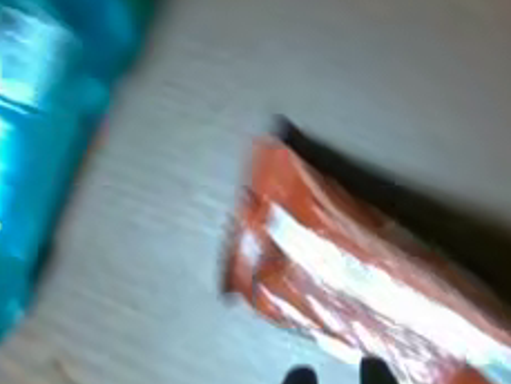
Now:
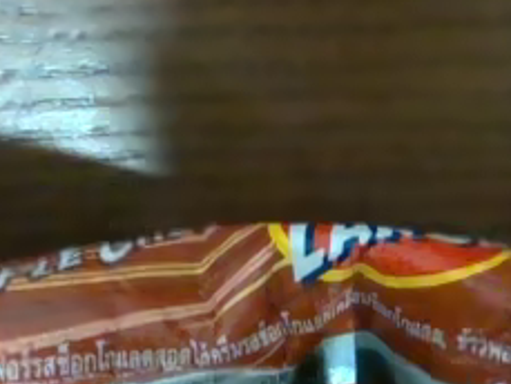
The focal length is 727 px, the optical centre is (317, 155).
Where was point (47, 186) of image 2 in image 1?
[470, 242]
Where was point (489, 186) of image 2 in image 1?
out of view
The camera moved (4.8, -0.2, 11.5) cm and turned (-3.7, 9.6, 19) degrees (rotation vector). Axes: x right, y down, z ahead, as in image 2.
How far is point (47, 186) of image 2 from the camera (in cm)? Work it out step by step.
Same point in image 1: (470, 242)
Lens distortion: small
Corrected for the turn = (470, 242) rotated by (3.7, -9.6, -19) degrees = (359, 161)
Parallax in x = 359 − 47 = 312 px
Pixels from centre = 359 − 317 = 42 px
Depth = (focal length × move right − pixels from centre × move ahead) ÷ parallax = (727 × 4.8 − 42 × 11.5) ÷ 312 = (3489.6 − 483) ÷ 312 = 3006.6 ÷ 312 = 9.6 cm
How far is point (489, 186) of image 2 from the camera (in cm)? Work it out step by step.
Same point in image 1: out of view, so can't triangulate
Depth by eye ≈ 9.6 cm
